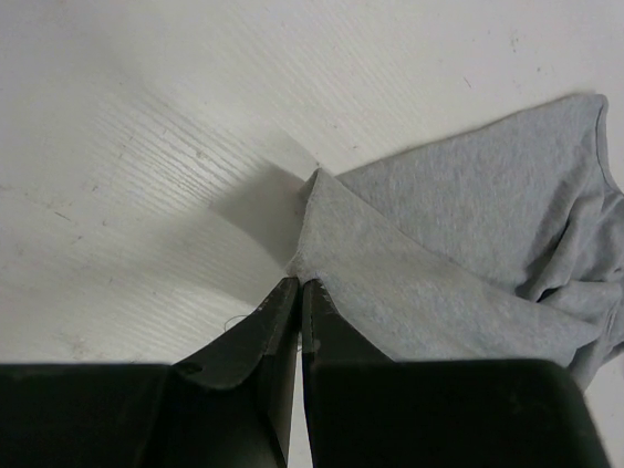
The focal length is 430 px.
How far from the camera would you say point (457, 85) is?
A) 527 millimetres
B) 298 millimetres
B
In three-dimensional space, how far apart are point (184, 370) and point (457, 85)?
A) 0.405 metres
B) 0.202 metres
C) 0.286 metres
C
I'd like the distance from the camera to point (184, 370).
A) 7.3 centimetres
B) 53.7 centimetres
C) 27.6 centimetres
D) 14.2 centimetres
A
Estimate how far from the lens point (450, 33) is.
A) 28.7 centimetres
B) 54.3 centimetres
A
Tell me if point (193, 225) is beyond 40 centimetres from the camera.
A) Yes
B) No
B
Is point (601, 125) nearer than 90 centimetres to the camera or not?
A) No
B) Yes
B
